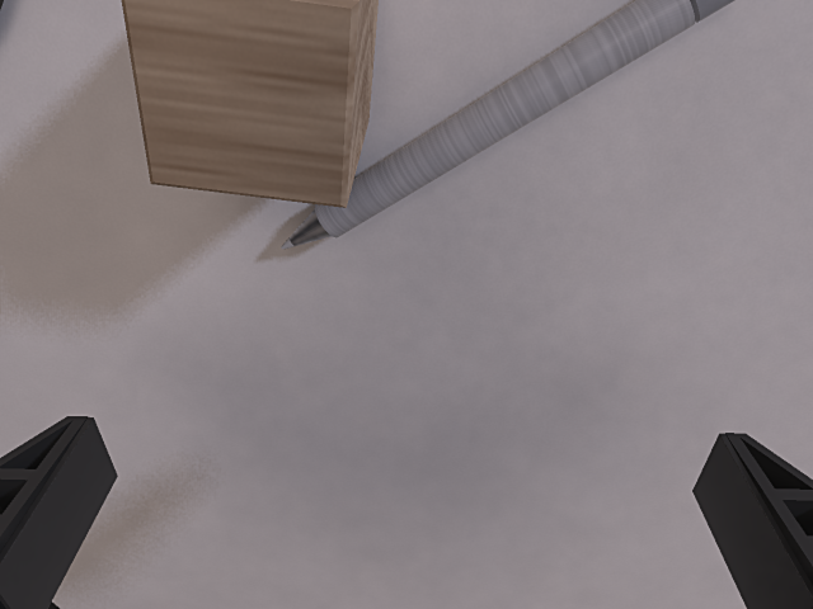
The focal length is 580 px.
> how far till the fingertips are even with the marker at pixel column 508, row 109
A rough figure will do. Spell it out.
three inches
> Relative to the gripper, how far over to the left or right is the marker at pixel column 508, row 109? A rough figure will do. Spell it out.
one inch right
> Where's the surface at column 262, row 55 relative to the claw, left or right?
left
> How much farther forward along the gripper's pointing direction is the surface at column 53, row 330 than the fingertips? A rough figure will do. Spell it out.
four inches
